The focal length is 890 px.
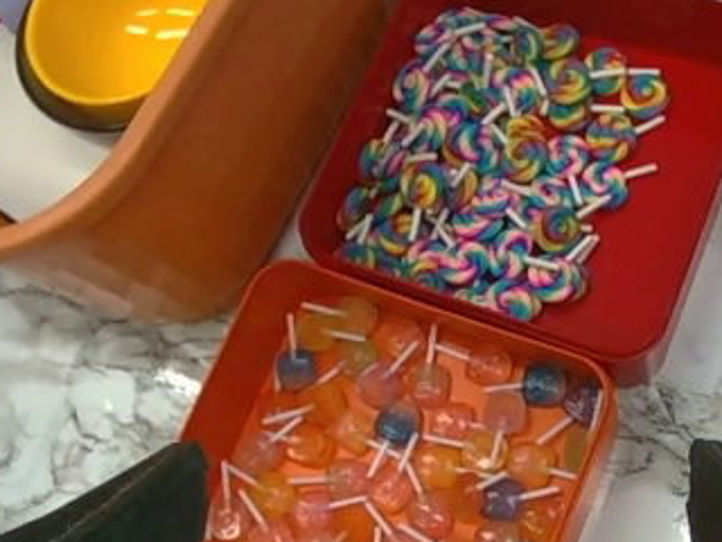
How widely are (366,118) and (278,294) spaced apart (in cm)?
10.4

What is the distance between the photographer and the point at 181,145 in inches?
14.87

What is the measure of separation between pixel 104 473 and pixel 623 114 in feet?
1.11

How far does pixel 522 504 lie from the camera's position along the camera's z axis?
40.8 cm

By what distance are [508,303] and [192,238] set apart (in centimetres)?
15.3

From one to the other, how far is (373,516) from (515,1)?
0.28 metres

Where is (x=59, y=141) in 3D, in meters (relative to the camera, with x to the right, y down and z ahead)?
(-0.162, -0.069, 0.515)

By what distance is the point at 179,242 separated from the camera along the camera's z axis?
1.358 ft

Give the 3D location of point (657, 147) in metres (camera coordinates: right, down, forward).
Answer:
(0.155, -0.065, 0.454)

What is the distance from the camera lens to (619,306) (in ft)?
1.41

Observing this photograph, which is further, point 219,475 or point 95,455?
point 95,455

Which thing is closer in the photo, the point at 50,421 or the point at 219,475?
the point at 219,475

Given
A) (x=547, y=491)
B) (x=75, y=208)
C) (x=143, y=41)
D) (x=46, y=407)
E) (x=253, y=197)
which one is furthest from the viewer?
(x=46, y=407)

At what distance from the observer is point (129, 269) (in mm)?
406

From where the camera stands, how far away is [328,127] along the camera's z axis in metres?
0.49

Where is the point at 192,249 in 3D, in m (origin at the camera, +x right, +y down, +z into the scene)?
(-0.076, -0.009, 0.426)

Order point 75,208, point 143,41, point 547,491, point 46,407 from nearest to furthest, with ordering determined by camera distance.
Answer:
point 75,208 < point 547,491 < point 143,41 < point 46,407

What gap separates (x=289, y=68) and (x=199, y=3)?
3.23 inches

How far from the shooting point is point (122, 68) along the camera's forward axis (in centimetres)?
47.7

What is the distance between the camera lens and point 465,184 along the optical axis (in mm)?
461

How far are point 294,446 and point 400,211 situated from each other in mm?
134

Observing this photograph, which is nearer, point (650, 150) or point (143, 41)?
point (650, 150)

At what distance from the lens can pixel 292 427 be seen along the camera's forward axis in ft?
1.51
